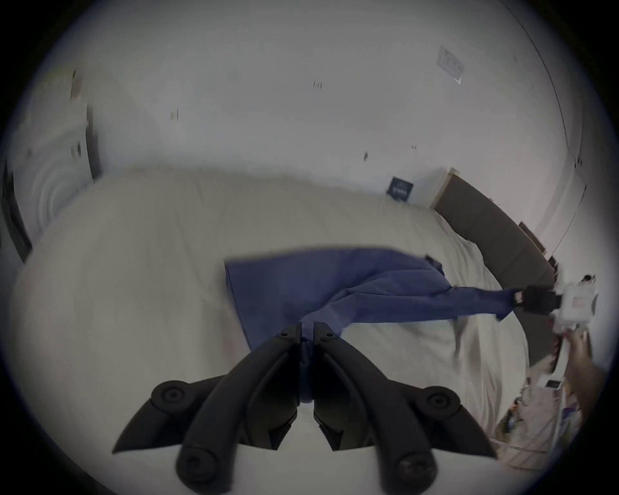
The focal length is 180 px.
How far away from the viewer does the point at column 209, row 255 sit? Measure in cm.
35.0cm.
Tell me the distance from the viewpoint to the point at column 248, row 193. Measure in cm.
58.9cm.
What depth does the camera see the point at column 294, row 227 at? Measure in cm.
49.9cm.
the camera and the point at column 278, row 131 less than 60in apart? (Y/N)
Y.
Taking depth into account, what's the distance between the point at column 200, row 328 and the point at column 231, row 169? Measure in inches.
30.1in.
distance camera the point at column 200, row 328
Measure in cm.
23.7cm.
